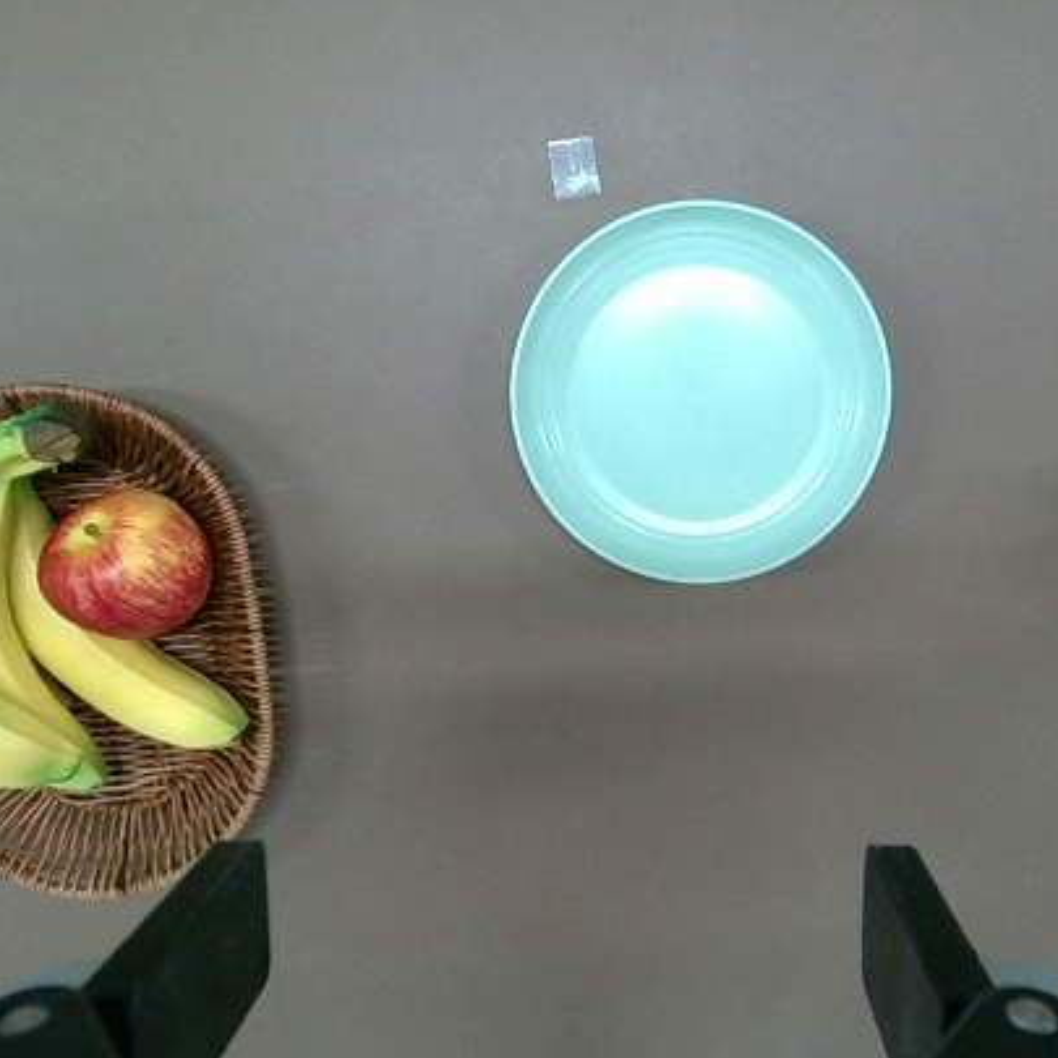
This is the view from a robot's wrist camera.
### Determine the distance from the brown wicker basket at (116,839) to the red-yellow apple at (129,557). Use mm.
about 186 millimeters

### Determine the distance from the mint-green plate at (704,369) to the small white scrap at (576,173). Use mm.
about 123 millimeters

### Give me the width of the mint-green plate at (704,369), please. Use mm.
about 197 millimeters

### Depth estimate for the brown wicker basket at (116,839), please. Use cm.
about 56.1 centimeters

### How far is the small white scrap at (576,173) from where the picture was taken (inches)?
about 21.0 inches

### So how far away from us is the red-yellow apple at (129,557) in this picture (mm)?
about 485 millimeters

